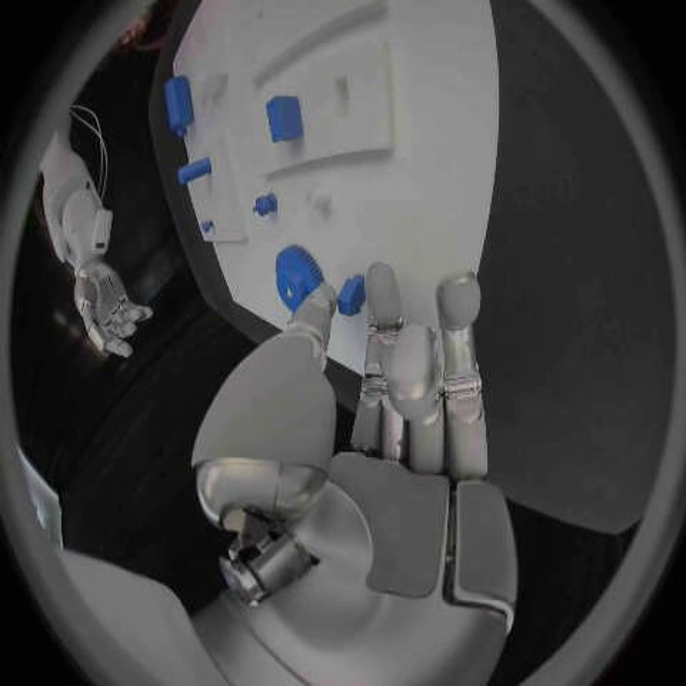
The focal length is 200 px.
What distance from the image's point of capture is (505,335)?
107 millimetres

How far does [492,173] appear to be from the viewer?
0.222ft

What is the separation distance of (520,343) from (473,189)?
8.7 cm

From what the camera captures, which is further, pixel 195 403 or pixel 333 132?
pixel 195 403

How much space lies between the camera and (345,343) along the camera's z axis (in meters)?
0.206

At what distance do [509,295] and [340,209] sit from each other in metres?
0.121

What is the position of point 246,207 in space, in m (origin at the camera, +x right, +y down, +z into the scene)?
(-0.111, -0.122, 0.183)

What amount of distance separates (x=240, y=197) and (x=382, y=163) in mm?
169

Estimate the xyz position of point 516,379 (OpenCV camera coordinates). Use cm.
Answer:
(12.9, 2.2, 11.4)

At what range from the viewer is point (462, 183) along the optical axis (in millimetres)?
79

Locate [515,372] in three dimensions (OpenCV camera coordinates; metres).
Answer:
(0.126, 0.017, 0.113)

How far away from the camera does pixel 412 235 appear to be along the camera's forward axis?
0.110 meters

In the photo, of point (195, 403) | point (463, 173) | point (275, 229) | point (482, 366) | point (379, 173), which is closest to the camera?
point (463, 173)

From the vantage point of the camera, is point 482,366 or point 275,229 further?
point 275,229

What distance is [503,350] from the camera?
0.370 feet

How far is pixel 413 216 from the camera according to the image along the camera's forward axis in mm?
103

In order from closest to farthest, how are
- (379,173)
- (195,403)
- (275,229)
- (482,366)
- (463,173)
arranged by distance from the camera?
1. (463,173)
2. (379,173)
3. (482,366)
4. (275,229)
5. (195,403)

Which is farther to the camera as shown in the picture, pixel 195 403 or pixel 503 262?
pixel 195 403

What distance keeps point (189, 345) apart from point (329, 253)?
4.132 ft

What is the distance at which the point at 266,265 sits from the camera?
21.9 centimetres

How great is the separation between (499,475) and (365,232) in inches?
10.08

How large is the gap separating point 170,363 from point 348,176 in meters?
1.299

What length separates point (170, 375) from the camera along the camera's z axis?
817 mm
